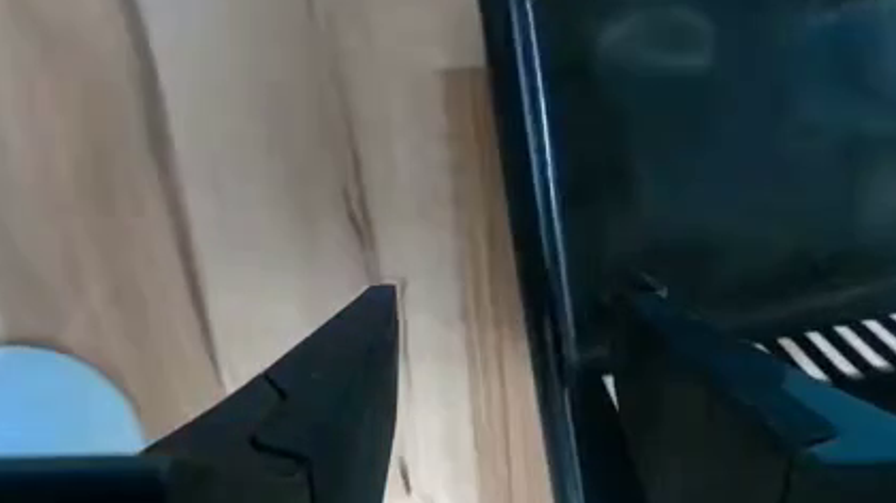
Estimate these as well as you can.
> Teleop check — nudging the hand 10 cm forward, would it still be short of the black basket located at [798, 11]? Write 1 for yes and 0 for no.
0
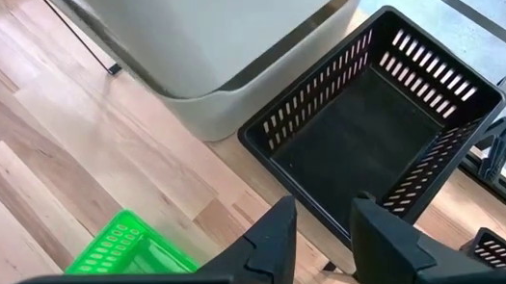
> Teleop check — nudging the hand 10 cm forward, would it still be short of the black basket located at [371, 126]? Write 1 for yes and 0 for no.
1
